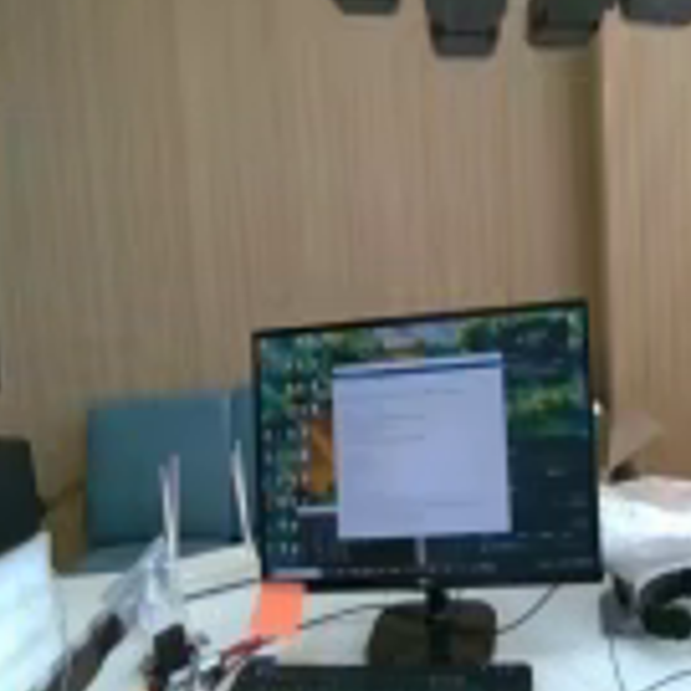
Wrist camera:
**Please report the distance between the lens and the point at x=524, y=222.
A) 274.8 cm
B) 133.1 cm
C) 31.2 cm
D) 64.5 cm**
A

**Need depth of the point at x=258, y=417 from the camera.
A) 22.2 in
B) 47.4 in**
B

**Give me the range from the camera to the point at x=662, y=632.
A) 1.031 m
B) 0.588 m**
A

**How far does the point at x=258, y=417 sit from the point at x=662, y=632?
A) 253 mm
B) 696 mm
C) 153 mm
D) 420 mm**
B

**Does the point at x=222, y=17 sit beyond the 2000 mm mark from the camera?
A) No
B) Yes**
B

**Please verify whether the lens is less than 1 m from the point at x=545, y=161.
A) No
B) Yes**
A

